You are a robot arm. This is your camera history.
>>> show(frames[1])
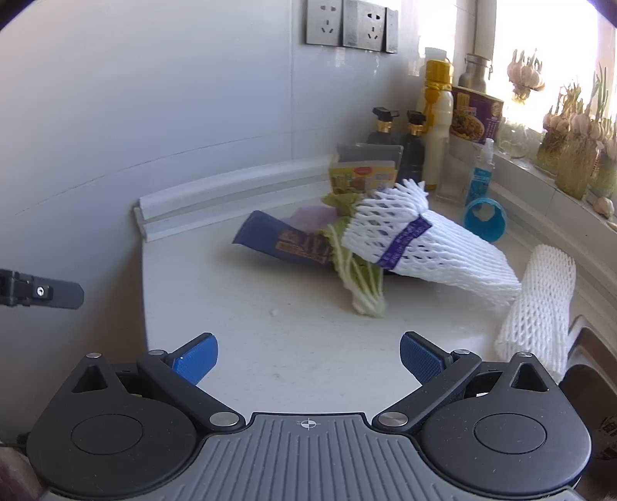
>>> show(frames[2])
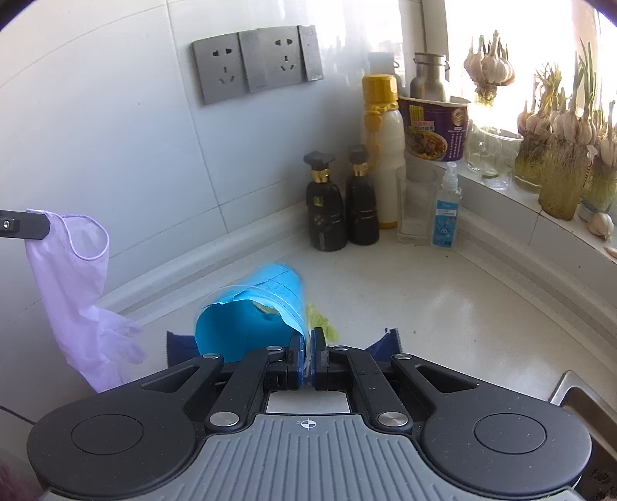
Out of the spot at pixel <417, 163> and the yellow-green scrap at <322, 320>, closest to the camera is the yellow-green scrap at <322, 320>.
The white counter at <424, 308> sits 34.8 cm from the camera.
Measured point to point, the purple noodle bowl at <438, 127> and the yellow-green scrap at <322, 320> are 34.6 cm apart.
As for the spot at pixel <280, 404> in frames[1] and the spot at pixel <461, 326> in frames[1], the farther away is the spot at pixel <461, 326> in frames[1].
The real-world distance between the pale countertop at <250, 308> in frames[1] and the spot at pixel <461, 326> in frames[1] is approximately 22.0 cm.
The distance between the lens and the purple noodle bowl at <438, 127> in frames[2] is 39.0 cm.
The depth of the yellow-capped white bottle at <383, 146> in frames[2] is 38.6 cm.
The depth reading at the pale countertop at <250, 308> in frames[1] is 28.3 cm.
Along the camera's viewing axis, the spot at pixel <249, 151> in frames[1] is 39.6 cm out.
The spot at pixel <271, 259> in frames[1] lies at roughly 34.2 cm from the camera.
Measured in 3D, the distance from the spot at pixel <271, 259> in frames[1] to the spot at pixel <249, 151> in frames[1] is 17.8 cm.
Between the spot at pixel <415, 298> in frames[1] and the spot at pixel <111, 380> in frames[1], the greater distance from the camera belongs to the spot at pixel <415, 298> in frames[1].
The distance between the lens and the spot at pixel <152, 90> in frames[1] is 27.0 cm.
